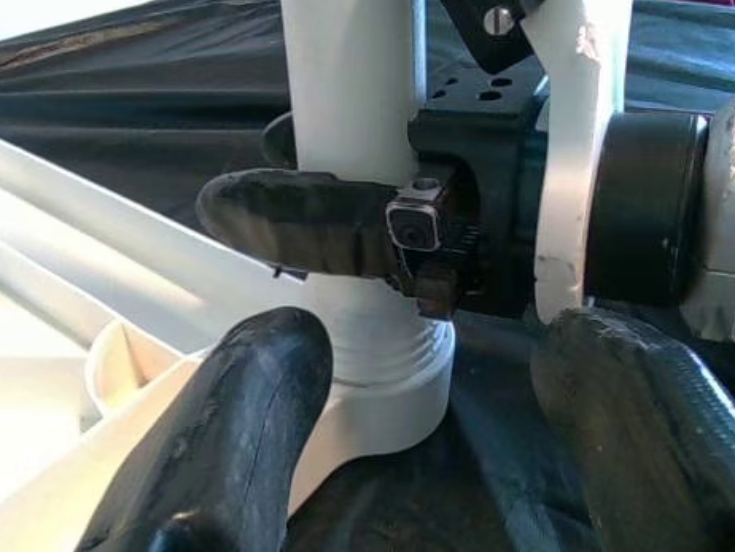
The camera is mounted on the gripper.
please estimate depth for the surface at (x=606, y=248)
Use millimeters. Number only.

139

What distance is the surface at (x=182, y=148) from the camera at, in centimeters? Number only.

37.0

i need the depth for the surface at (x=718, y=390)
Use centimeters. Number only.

6.8

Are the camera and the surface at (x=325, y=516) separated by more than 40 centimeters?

No.

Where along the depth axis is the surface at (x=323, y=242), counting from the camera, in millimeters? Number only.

160

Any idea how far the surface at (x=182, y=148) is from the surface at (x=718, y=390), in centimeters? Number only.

34.4

